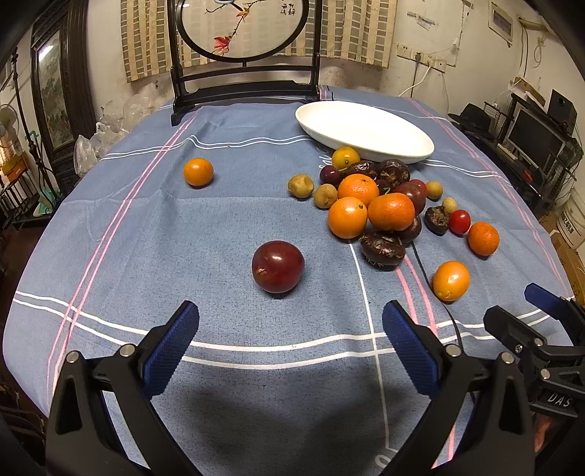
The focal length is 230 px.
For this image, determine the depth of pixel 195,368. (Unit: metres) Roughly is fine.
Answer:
0.13 m from the camera.
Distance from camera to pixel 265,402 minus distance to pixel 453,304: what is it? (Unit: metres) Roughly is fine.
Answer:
Just about -0.04 m.
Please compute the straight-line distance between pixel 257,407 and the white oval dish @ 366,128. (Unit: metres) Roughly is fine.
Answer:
Around 0.47 m.
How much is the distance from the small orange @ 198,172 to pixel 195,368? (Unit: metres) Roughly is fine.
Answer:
roughly 0.21 m
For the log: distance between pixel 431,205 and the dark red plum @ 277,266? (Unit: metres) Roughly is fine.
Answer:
Estimated: 0.23 m.
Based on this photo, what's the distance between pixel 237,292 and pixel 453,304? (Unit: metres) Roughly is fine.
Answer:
Somewhere around 0.19 m.
